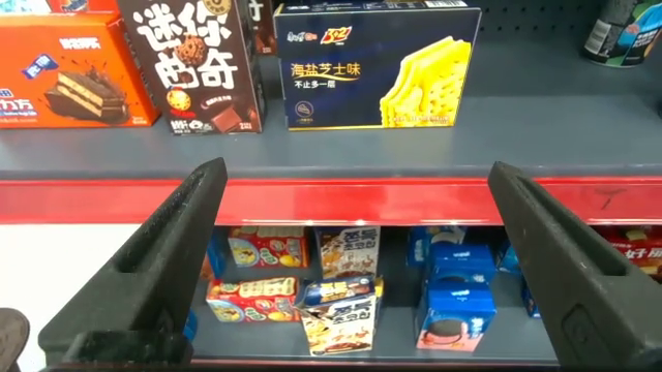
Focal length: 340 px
depth from camera for point (278, 340)
Answer:
around 22.3 inches
How far is point (278, 285) from point (278, 91)?
Answer:
around 12.3 inches
Give a pixel on a shelf, and its distance along the optical axis in inches.
Answer:
(538, 134), 12.9 inches
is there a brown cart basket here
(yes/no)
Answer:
no
